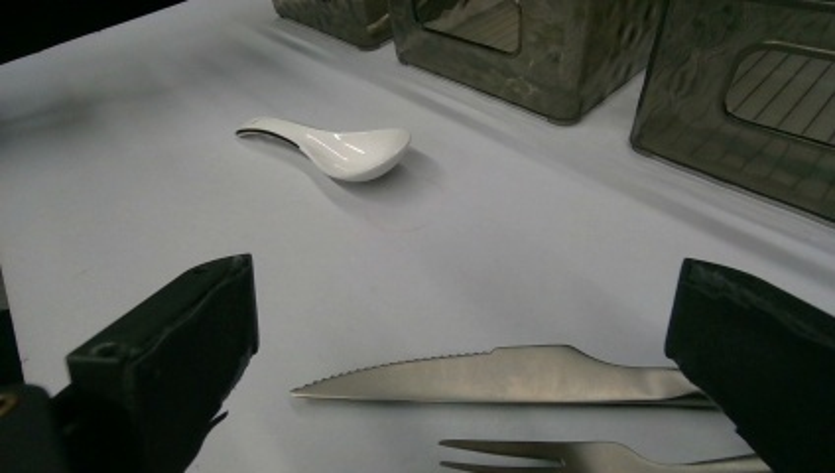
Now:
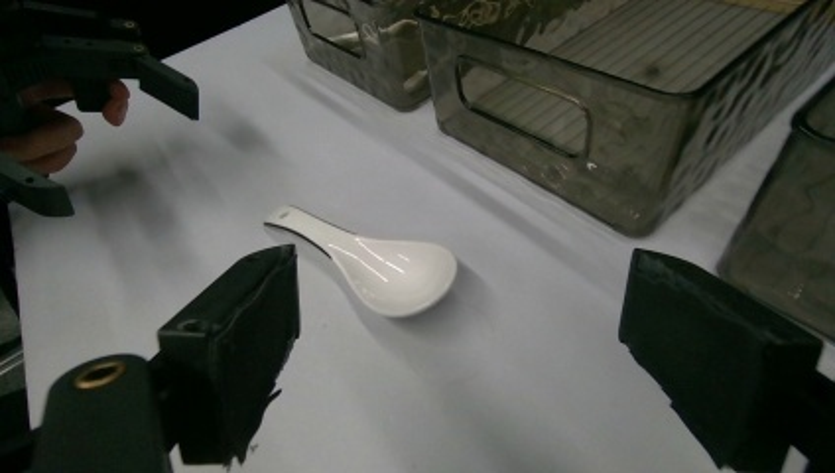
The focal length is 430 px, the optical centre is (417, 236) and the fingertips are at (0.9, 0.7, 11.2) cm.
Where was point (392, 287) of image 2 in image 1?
[351, 161]
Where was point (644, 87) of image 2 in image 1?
out of view
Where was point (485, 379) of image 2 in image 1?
[435, 226]
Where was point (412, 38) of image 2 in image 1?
out of view
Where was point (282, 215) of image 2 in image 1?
[254, 122]
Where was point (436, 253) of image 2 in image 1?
[396, 135]
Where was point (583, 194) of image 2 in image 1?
[521, 91]
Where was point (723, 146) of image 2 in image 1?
[634, 51]
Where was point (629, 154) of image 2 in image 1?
[553, 44]
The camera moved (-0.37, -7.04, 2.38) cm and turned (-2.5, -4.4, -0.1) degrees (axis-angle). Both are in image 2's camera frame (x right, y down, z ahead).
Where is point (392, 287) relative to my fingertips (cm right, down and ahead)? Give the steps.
Match in image 1: (351, 161)
Lens distortion: small
Without the rotation = (351, 161) rotated by (2.5, 4.4, 0.1) degrees = (384, 142)
Parallax in y = 142 − 287 = -145 px
Pixels from centre = 142 − 236 = -94 px
Depth = (focal length × move down − pixels from centre × move ahead) ÷ parallax = (430 × (-7.04) − (-94) × 2.38) ÷ (-145) = (-3027.2 − (-223.72)) ÷ (-145) = -2803.48 ÷ (-145) = 19.3 cm
Right of the camera = (x − centre x) × depth ÷ focal length = (392 − 417) × 19.3 ÷ 430 = -1.1 cm
Down from the camera = (y − centre y) × depth ÷ focal length = (287 − 236) × 19.3 ÷ 430 = 2.3 cm
Offset = (right, down, depth) − fingertips = (-1.1, 2.3, 19.3) − (0.9, 0.7, 11.2) = (-2.0, 1.6, 8.1) cm
Between the fingers? no
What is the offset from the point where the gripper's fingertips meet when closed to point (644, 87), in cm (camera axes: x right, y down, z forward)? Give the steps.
Match in image 1: out of view, so can't triangulate
Depth ≈ 14.9 cm
Right of the camera = (x − centre x) × depth ÷ focal length = (644 − 417) × 14.9 ÷ 430 = 7.9 cm
Down from the camera = (y − centre y) × depth ÷ focal length = (87 − 236) × 14.9 ÷ 430 = -5.2 cm
Offset = (right, down, depth) − fingertips = (7.9, -5.2, 14.9) − (0.9, 0.7, 11.2) = (7.0, -5.9, 3.7) cm
Between the fingers? no
